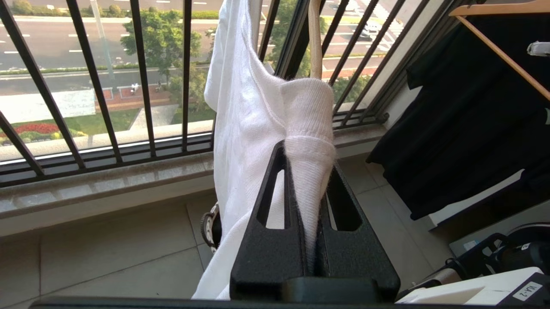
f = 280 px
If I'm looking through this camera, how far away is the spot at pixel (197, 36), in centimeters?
~92 cm
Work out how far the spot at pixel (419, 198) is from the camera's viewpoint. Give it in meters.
~1.05 m
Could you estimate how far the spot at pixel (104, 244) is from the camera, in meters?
~1.17 m
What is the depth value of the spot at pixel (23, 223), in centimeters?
~102 cm
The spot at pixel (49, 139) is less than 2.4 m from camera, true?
yes
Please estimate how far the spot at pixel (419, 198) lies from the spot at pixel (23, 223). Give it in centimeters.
~148 cm
